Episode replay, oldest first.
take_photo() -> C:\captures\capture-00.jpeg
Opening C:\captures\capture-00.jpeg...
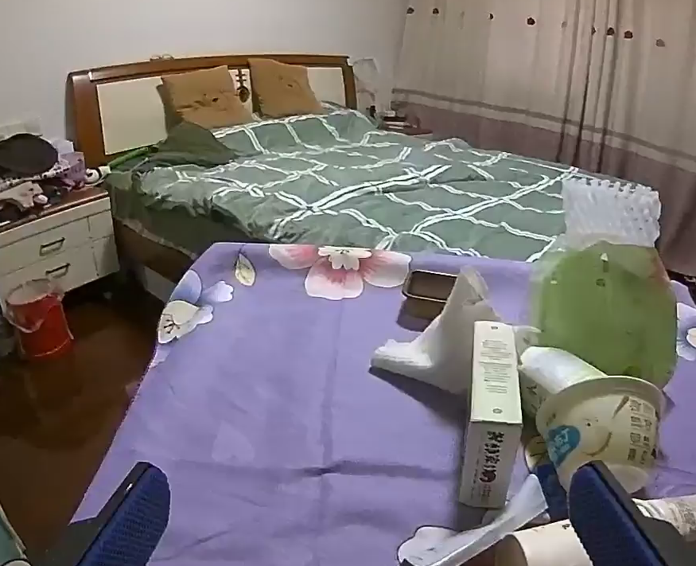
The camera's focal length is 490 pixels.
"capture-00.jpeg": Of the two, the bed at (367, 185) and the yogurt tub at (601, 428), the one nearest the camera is the yogurt tub.
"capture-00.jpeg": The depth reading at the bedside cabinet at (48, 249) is 1.71m.
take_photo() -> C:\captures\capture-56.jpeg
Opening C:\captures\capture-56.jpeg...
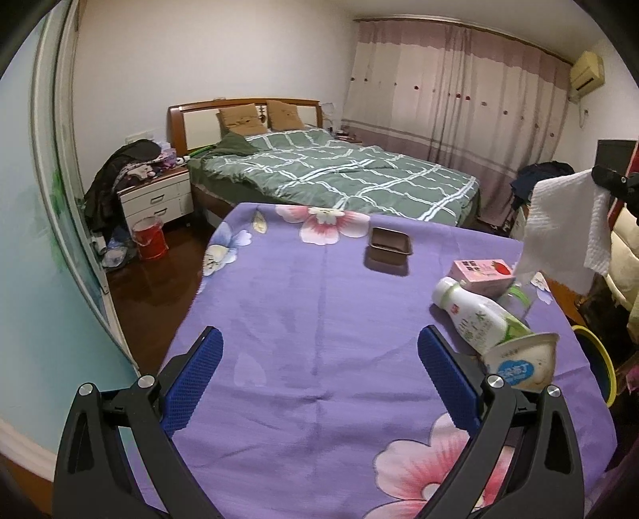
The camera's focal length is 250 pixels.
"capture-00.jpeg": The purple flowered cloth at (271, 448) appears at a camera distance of 0.33m.
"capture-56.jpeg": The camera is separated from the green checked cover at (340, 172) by 1.35m.
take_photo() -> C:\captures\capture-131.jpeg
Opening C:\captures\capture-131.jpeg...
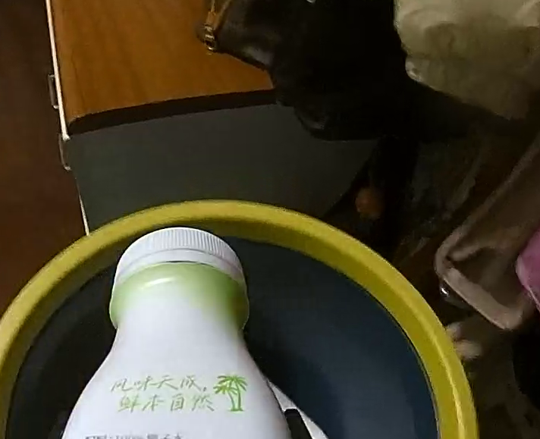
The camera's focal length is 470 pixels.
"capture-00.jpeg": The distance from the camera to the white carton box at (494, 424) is 0.26m.
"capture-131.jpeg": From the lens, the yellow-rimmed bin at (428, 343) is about 0.22m away.
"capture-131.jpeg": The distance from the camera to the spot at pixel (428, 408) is 0.22m.
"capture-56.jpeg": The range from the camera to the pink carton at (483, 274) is 0.30m.
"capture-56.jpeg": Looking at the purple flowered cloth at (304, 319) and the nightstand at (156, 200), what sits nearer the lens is the purple flowered cloth.
